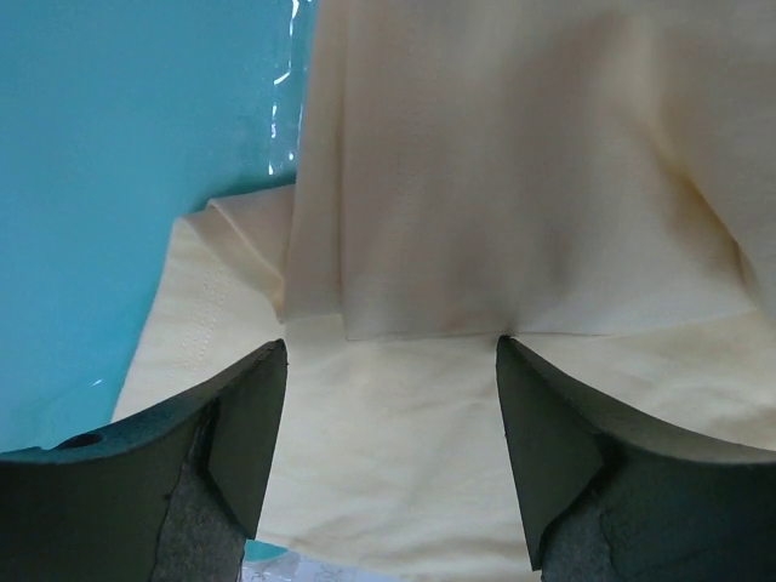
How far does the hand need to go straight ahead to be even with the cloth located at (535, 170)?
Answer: 0.018 m.
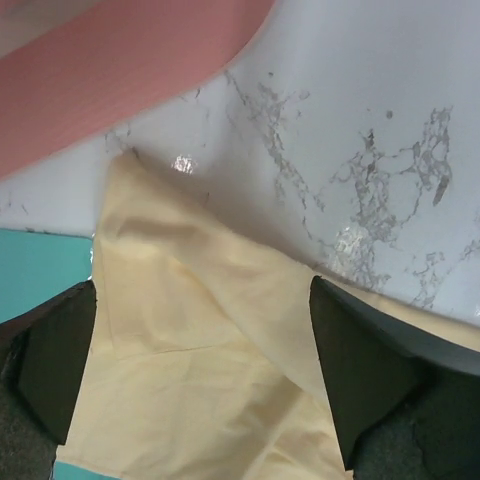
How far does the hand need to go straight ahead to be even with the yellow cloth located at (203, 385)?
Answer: 0.033 m.
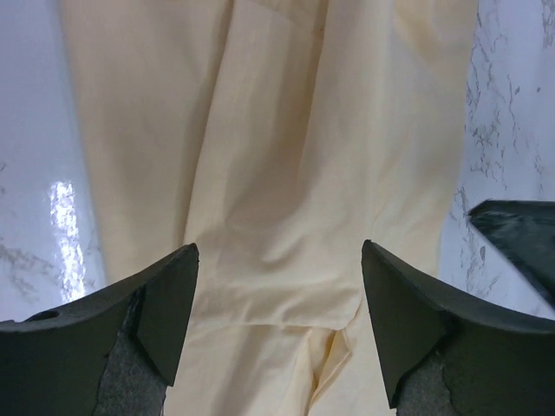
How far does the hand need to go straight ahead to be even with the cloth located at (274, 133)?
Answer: 0.086 m.
